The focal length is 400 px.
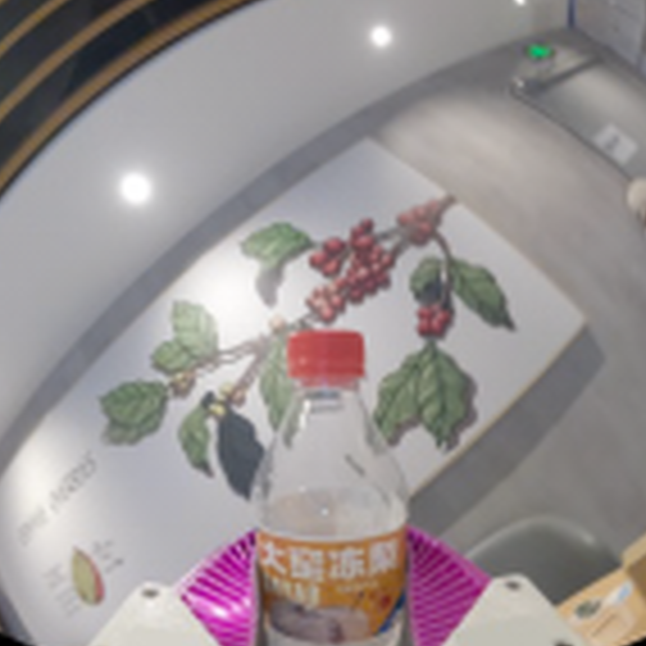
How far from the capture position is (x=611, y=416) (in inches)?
42.56

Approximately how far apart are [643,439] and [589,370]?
344 mm

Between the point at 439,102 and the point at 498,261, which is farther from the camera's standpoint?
the point at 439,102

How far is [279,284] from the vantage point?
1472mm

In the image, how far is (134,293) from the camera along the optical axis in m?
1.674

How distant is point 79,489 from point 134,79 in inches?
63.22

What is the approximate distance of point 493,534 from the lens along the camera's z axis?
1.014 m

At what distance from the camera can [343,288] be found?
1.410m

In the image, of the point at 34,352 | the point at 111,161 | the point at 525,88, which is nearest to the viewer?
the point at 111,161

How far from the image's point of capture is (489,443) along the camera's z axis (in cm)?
114.8

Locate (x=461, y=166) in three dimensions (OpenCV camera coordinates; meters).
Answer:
(0.596, -0.704, 1.577)

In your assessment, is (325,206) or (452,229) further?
(325,206)

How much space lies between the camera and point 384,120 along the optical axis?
1773 mm

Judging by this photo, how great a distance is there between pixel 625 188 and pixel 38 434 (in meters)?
3.037

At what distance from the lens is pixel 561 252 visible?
1341 mm

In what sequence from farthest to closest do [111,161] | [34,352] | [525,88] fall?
[525,88] → [34,352] → [111,161]

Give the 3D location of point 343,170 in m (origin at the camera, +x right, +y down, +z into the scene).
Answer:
(0.086, -0.666, 1.641)

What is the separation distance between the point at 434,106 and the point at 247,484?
191.1cm

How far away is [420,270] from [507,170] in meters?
0.695

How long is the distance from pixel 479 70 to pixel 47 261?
2425 millimetres

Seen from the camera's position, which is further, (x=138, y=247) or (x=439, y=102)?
(x=439, y=102)

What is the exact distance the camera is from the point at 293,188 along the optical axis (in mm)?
1674

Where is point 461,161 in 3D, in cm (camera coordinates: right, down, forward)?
(60.2, -73.1, 158.6)
